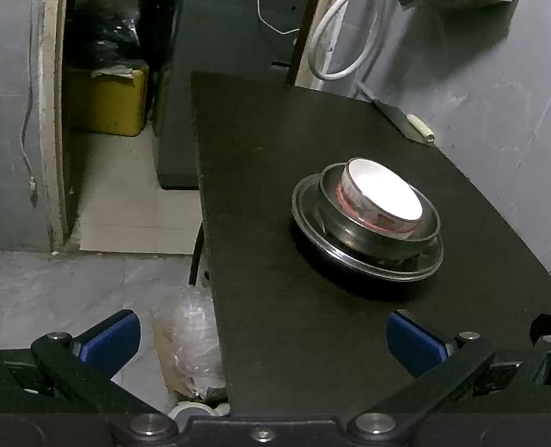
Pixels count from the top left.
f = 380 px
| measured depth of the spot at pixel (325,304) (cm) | 31.4 |
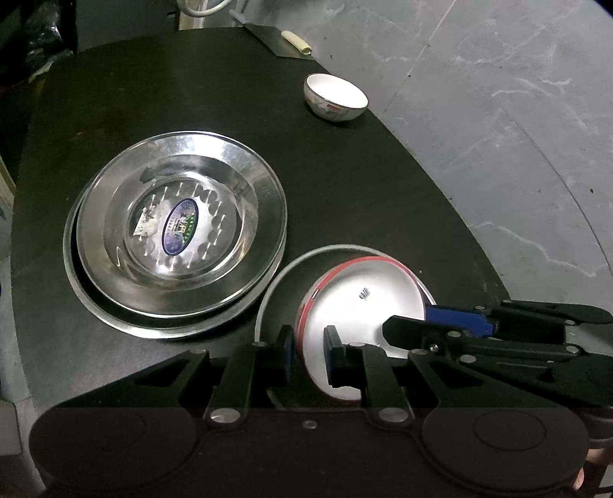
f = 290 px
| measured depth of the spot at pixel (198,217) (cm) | 21.2 |
